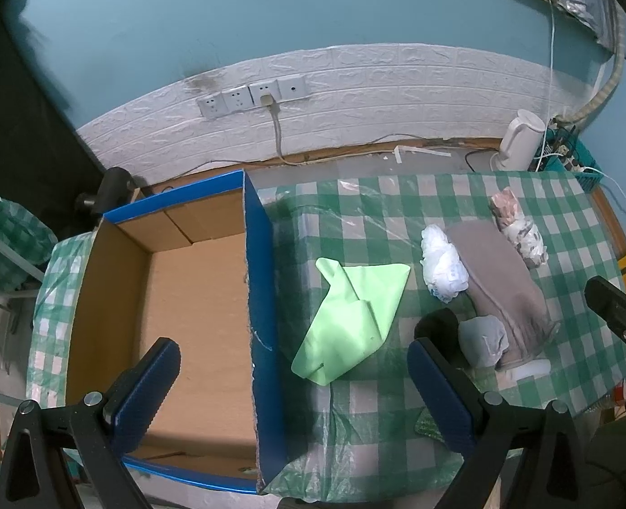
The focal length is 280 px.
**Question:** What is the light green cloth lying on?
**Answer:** The checkered tablecloth

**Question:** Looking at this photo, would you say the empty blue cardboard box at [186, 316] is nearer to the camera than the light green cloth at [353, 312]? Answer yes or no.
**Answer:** no

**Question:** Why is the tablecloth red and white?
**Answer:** The tablecloth isn't red and white; it's green and white checkered.

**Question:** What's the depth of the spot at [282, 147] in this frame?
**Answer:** about 936 mm

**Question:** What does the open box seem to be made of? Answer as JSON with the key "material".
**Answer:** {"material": "cardboard"}

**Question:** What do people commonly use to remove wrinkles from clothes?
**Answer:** An iron or a steamer

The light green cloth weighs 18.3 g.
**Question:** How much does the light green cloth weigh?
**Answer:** The light green cloth weighs 18.3 g.

